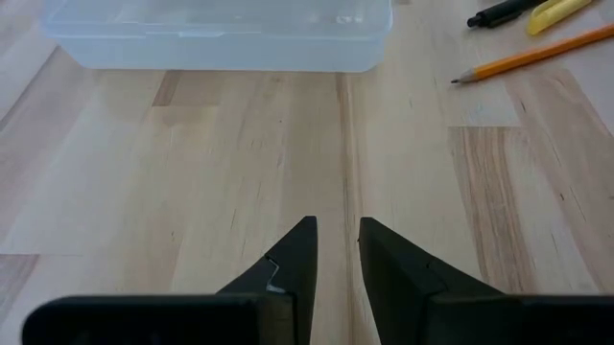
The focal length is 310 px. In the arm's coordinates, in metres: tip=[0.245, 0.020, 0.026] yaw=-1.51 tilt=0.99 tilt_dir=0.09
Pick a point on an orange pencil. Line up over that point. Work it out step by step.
Orange pencil: pixel (483, 72)
Where the gripper would land: (337, 266)
Gap right in the image: about 0.098 m
Gap up in the image: about 0.118 m
Image right, in the arm's axes = (cos(yaw), sin(yaw)) = (cos(-1.51), sin(-1.51)) = (0.061, -0.998)
Image up, in the arm's axes = (-sin(yaw), cos(yaw)) = (0.998, 0.061)
Move = gap right * image right + gap up * image up = 0.098 * (0.061, -0.998) + 0.118 * (0.998, 0.061) = (0.124, -0.091) m
Target = tip + move = (0.245, 0.020) + (0.124, -0.091) = (0.369, -0.071) m
Distance to move = sqrt(0.124^2 + (-0.091)^2) = 0.154 m
Lined up before the move (within 0.02 m)? 0.154 >= 0.02, so no
